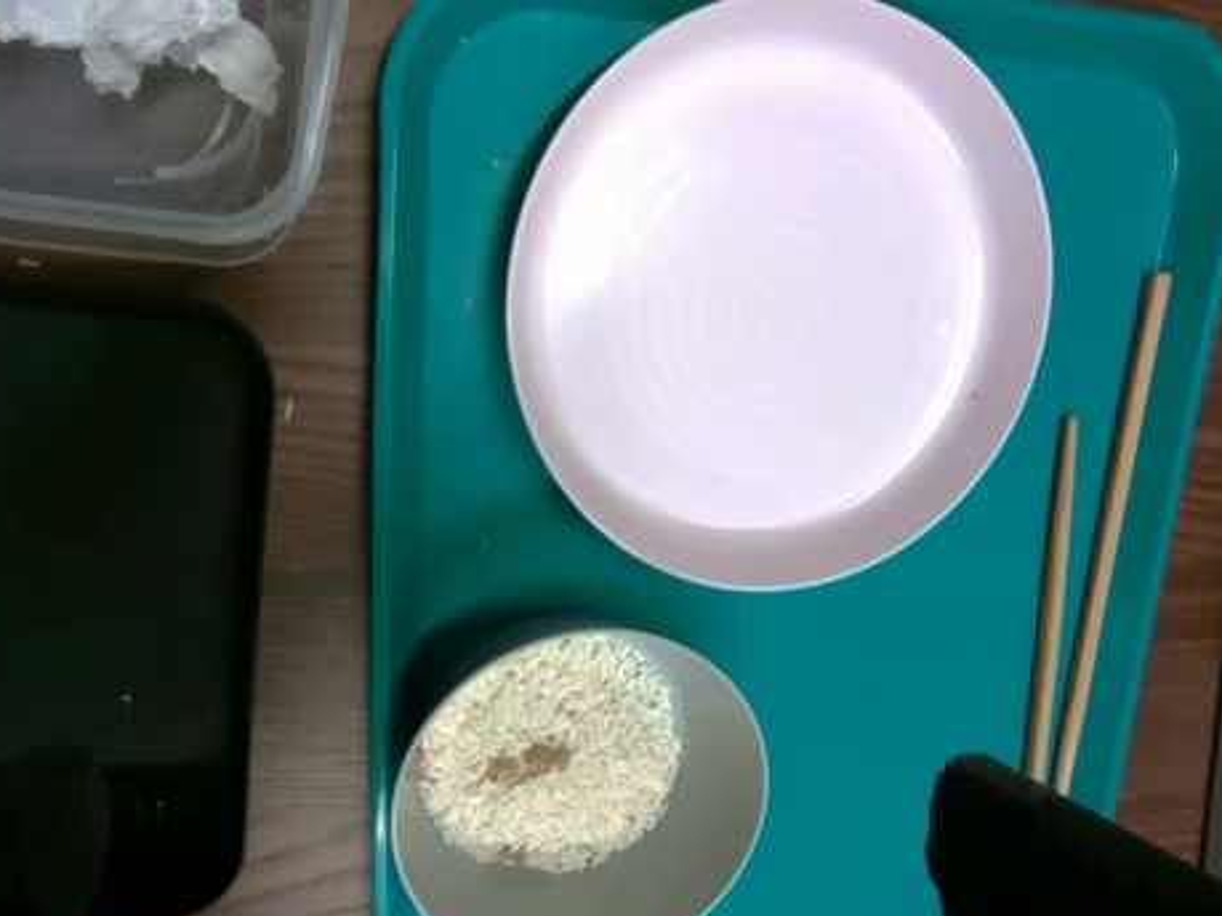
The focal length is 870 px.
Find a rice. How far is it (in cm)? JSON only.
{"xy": [552, 741], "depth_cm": 29.2}
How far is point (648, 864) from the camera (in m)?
0.303
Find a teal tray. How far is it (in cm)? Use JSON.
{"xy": [877, 664], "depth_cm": 33.3}
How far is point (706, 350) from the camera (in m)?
0.287
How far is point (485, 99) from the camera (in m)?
0.261
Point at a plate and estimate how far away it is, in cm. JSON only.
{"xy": [781, 264], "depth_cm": 28.6}
